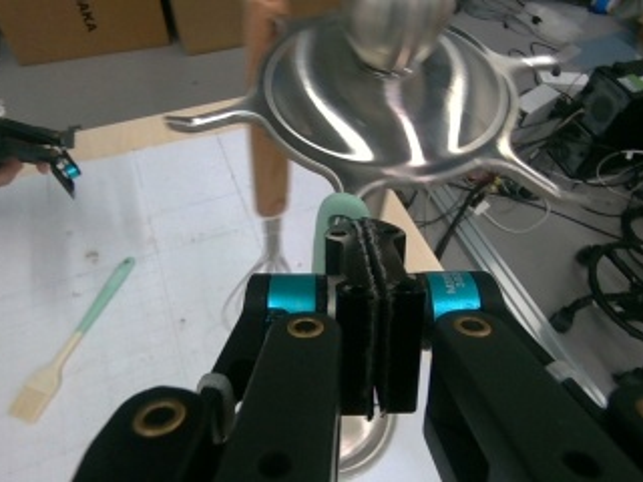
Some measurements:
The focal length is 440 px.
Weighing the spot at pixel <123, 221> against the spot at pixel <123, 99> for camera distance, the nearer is the spot at pixel <123, 221>.
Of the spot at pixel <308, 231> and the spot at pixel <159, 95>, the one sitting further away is the spot at pixel <159, 95>.
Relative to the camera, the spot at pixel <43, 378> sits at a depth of 455 mm.
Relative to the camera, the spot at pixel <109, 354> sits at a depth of 476 mm.
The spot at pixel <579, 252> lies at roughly 1353 mm from the camera.
